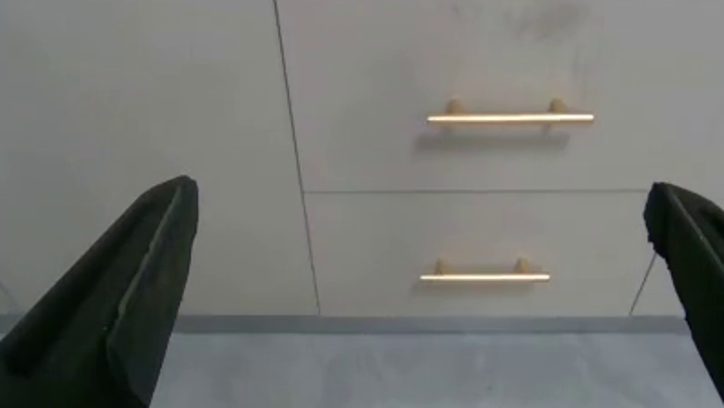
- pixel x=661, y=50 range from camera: 51.9 centimetres
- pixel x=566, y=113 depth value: 56.8 centimetres
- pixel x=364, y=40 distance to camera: 51.9 centimetres
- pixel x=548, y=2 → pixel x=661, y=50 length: 11.9 centimetres
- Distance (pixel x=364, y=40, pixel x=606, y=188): 31.2 centimetres
